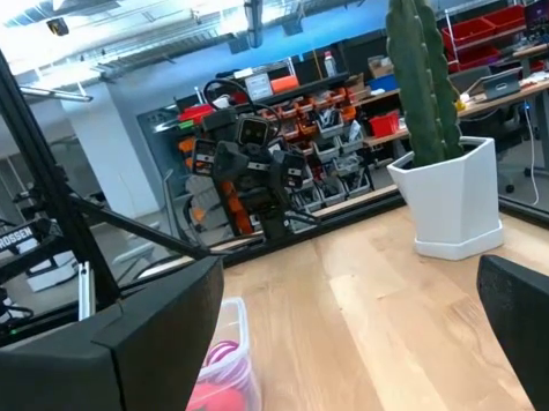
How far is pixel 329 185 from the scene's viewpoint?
7.885 ft

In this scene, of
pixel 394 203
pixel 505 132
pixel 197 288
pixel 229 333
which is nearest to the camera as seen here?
pixel 197 288

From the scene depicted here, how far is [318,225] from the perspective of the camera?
2.543 feet

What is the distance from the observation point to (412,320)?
0.397 meters

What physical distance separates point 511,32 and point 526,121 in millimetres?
1104

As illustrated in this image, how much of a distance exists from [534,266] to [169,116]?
5.028 metres

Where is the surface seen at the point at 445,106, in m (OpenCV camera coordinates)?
(0.221, -0.128, 0.464)

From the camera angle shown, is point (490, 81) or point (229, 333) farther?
point (490, 81)

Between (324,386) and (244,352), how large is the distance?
0.330 feet

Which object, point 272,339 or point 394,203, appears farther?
point 394,203

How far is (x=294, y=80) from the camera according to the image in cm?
233.3

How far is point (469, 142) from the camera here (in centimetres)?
48.1

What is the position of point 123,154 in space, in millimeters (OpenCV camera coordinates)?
(-1921, -658, 5018)

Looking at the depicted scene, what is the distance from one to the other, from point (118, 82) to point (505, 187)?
453.9 centimetres

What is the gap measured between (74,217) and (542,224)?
78.2 centimetres

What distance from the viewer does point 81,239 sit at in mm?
743

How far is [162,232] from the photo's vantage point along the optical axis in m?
0.780

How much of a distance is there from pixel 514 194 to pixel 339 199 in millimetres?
1416

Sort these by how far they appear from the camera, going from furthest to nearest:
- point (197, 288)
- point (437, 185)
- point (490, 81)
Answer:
point (490, 81) → point (437, 185) → point (197, 288)

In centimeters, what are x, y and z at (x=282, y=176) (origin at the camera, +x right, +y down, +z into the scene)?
(1.5, -4.7, 60.7)

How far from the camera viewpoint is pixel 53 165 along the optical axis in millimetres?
721

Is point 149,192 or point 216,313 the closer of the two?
point 216,313

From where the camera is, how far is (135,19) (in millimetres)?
4146
